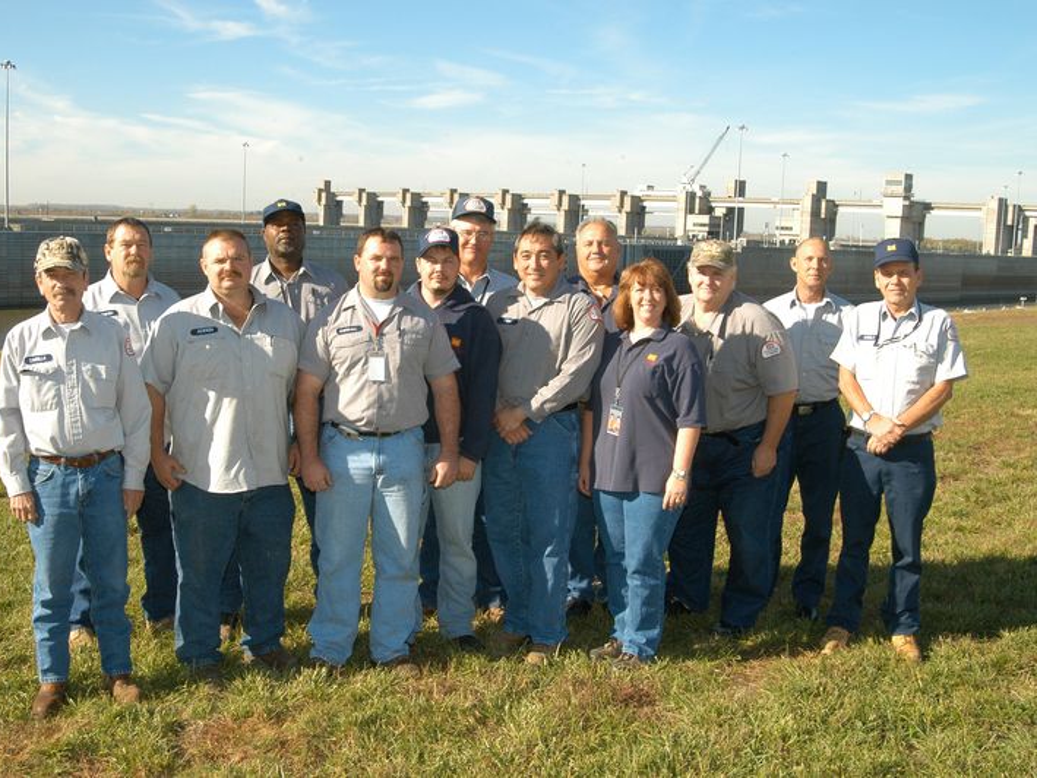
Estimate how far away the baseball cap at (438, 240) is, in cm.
483.2
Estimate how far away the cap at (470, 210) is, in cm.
502.0
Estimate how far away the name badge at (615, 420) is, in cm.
470.1
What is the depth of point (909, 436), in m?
5.05
